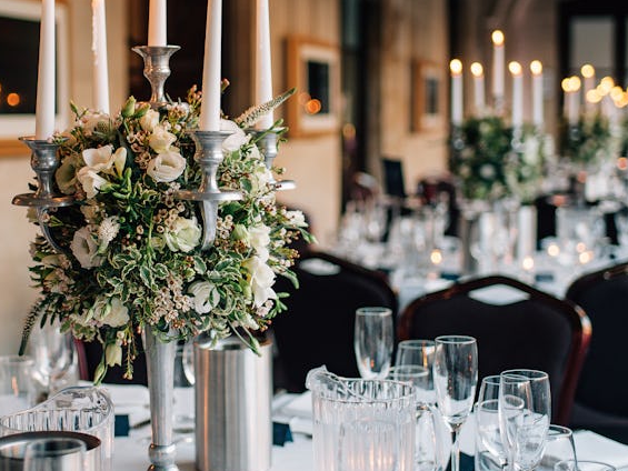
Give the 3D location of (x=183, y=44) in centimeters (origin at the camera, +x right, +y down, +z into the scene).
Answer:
(-92, -135, 808)

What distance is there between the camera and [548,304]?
3.06m

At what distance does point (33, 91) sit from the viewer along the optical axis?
540 centimetres

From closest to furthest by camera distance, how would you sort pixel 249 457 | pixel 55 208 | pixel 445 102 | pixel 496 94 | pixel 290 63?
pixel 55 208 → pixel 249 457 → pixel 496 94 → pixel 290 63 → pixel 445 102

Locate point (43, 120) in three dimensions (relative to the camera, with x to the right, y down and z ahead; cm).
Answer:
(-42, -18, 176)

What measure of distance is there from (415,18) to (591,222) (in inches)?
327

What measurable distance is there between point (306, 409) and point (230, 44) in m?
6.11

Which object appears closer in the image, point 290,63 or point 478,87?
point 478,87

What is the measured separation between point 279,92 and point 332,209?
1.67m

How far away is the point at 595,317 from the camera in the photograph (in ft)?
12.0

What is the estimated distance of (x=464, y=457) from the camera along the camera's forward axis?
2211 millimetres

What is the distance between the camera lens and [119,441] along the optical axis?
2389mm

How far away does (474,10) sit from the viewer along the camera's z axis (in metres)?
16.4

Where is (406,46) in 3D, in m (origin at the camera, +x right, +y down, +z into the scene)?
(1.02, -2.10, 12.83)

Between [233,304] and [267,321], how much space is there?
0.55ft

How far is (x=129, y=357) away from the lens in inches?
76.3

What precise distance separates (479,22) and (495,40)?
12.0 m

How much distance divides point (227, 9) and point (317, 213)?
6.74 ft

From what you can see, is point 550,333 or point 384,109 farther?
point 384,109

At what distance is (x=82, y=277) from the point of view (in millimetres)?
1793

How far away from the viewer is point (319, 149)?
9709 mm

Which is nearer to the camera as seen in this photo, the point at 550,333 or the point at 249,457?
the point at 249,457

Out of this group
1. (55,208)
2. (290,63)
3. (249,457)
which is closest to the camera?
(55,208)
